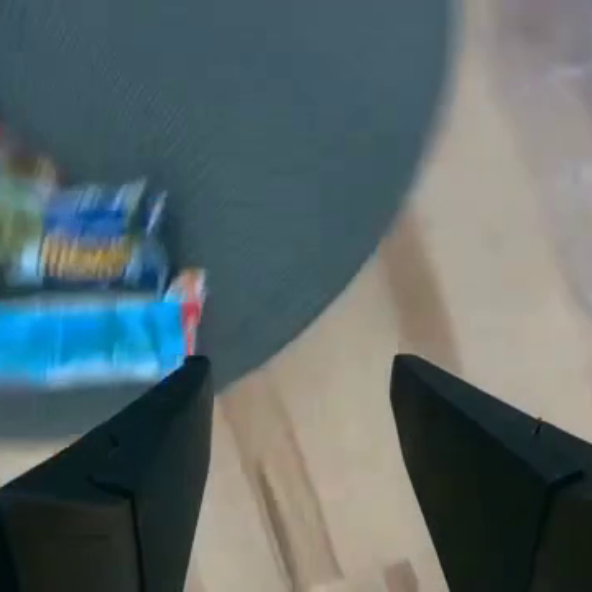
[request] The gripper tips — how far from the blue bar at <71, 344>?
[reply] 0.127 m
